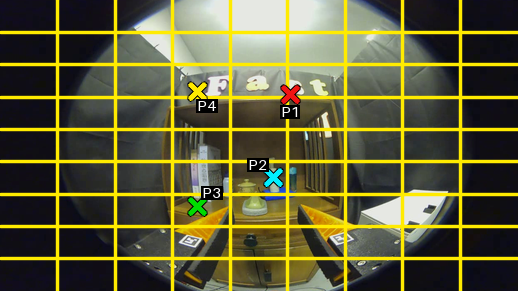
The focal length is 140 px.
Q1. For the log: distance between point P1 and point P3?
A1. Around 1.362 m.

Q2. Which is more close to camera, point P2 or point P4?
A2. Point P2 is the nearer one.

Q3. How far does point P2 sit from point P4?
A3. Approximately 1.283 m.

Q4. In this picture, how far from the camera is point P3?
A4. Approximately 0.409 m.

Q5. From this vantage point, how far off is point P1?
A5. Roughly 1.310 m.

